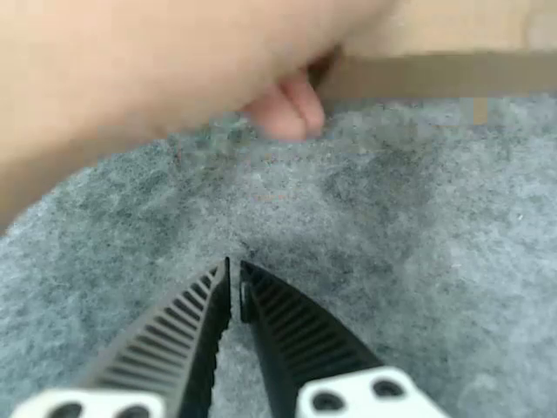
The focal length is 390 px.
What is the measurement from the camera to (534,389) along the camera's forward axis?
13.6cm

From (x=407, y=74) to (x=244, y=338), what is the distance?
12.1cm

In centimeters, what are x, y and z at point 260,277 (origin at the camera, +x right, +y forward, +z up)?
(-0.6, 12.6, -2.0)

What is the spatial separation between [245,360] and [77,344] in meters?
0.07

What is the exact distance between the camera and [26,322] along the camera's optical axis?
0.500ft

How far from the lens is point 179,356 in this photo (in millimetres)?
90

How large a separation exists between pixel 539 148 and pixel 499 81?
33 millimetres

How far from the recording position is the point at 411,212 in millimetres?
149

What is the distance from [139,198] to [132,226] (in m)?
0.01

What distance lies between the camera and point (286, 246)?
149mm

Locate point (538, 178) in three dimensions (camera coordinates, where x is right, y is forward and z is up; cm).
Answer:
(9.9, 15.0, 1.4)

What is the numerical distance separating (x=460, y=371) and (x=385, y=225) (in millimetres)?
57

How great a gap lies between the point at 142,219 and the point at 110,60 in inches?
3.45

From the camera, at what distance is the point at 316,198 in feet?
0.50

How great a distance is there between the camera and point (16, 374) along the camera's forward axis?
149 millimetres

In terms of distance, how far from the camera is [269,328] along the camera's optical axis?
0.10m

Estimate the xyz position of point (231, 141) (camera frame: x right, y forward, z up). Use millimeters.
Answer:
(-19, 166, 31)

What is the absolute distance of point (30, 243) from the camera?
161mm

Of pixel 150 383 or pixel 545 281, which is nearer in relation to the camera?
pixel 150 383

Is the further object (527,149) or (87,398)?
(527,149)

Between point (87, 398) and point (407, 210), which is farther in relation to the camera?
point (407, 210)
